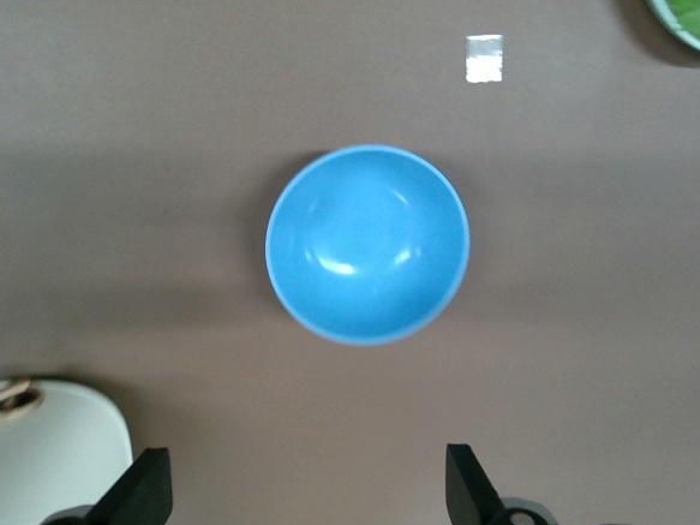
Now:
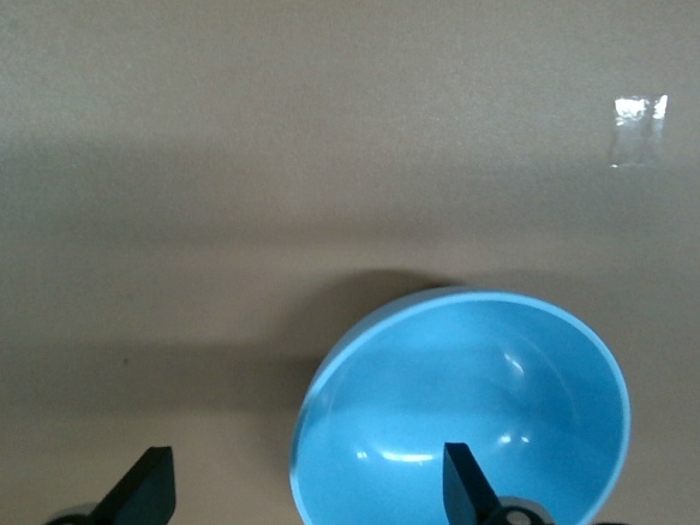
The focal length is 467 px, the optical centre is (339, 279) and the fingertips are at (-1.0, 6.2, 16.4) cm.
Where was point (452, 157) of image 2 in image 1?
[365, 76]
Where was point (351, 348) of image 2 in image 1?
[292, 185]
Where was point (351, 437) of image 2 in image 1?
[304, 248]
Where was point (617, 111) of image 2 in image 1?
[470, 44]
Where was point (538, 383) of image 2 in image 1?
[416, 209]
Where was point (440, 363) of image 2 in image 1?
[353, 198]
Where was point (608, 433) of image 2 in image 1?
[456, 234]
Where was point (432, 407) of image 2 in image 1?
[354, 230]
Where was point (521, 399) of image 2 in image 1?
[410, 221]
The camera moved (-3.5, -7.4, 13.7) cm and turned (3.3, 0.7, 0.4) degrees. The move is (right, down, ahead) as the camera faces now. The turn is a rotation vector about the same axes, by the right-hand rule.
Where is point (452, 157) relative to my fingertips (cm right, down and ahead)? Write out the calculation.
In image 1: (365, 76)
Lens distortion: small
Corrected for the turn = (365, 76) rotated by (-3.3, -0.7, -0.4) degrees = (357, 107)
Parallax in x = 357 - 452 = -95 px
Pixels from centre = 357 - 339 = 18 px
Depth = (focal length * move right - pixels from centre * move ahead) / parallax = (467 * (-3.5) - 18 * 13.7) / (-95) = (-1634.5 - 246.6) / (-95) = -1881.1 / (-95) = 19.8 cm
Right of the camera = (x - centre x) * depth / focal length = (452 - 339) * 19.8 / 467 = 4.8 cm
Down from the camera = (y - centre y) * depth / focal length = (157 - 279) * 19.8 / 467 = -5.2 cm
From the fingertips = (right, down, depth) - fingertips = (4.8, -5.2, 19.8) - (-1.0, 6.2, 16.4) = (5.8, -11.4, 3.4) cm
Between the fingers? no
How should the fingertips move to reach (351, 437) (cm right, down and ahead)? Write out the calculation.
In image 1: (304, 248)
Lens distortion: small
Corrected for the turn = (304, 248) rotated by (-3.3, -0.7, -0.4) degrees = (298, 275)
Parallax in y = 275 - 437 = -162 px
Pixels from centre = 275 - 279 = -4 px
Depth = (focal length * move down - pixels from centre * move ahead) / parallax = (467 * (-7.4) - (-4) * 13.7) / (-162) = (-3455.8 - (-54.8)) / (-162) = -3401 / (-162) = 21.0 cm
Right of the camera = (x - centre x) * depth / focal length = (351 - 339) * 21.0 / 467 = 0.5 cm
Down from the camera = (y - centre y) * depth / focal length = (437 - 279) * 21.0 / 467 = 7.1 cm
From the fingertips = (right, down, depth) - fingertips = (0.5, 7.1, 21.0) - (-1.0, 6.2, 16.4) = (1.5, 0.9, 4.6) cm
Between the fingers? no
